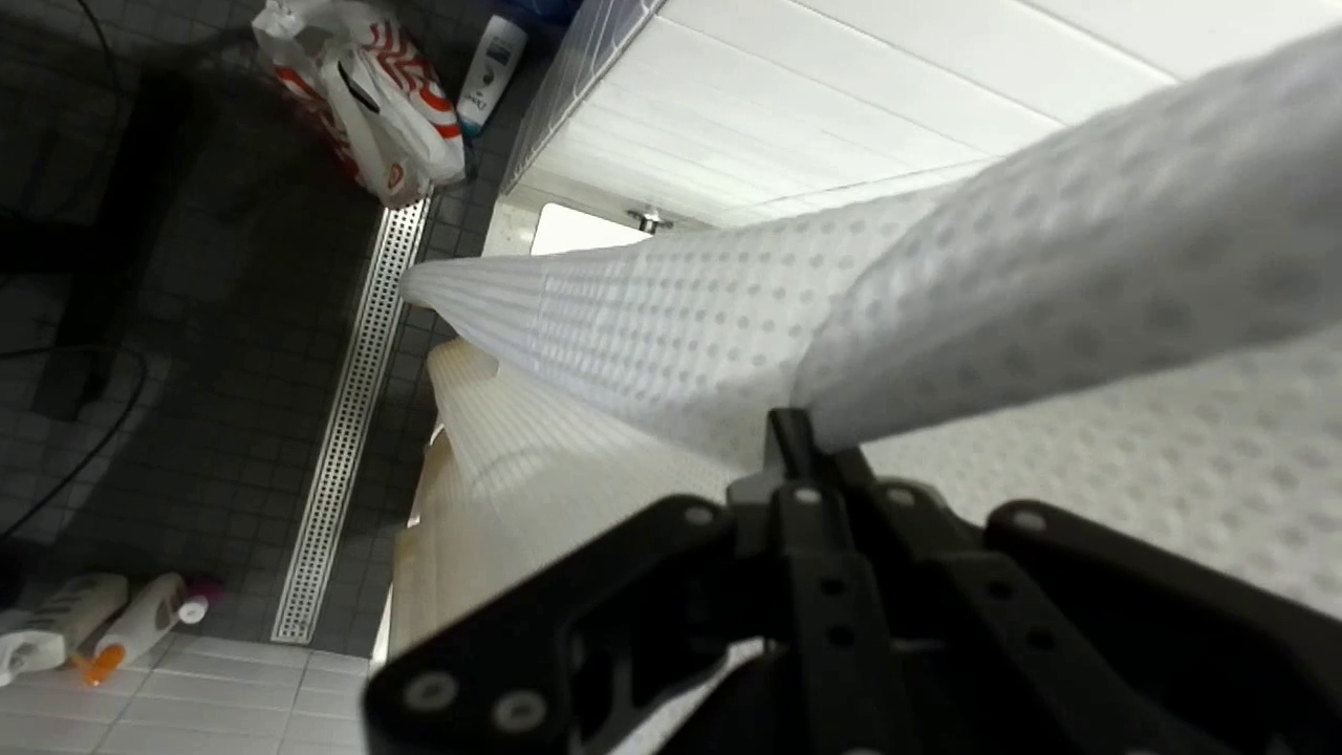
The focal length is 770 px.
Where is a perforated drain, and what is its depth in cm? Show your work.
Location: (403, 221)
Endpoints: (292, 642), (405, 208)
Size in pixels = sqrt((405 - 292)^2 + (642 - 208)^2) = 448 px
Actual size: about 83.6 cm
Depth = focal length * actual size / size in pixels = 770 * 83.6 / 448 = 143.7 cm
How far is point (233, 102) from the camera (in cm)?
127.7
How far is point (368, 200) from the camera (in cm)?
136.0
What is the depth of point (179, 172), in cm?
127.0
